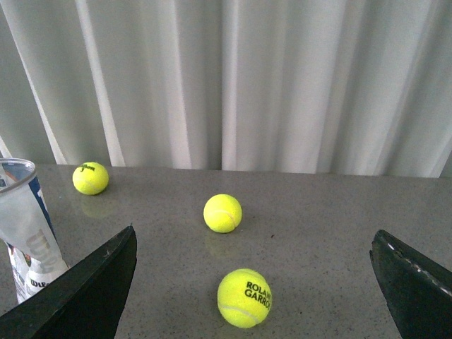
Question: Work out how far left or right the can is from the claw. No need to be exact.
Answer: Looks like 0.19 m left.

Question: Along the approach direction, how far must the gripper still advance to reach the can? No need to be exact.
Answer: It's 0.11 m.

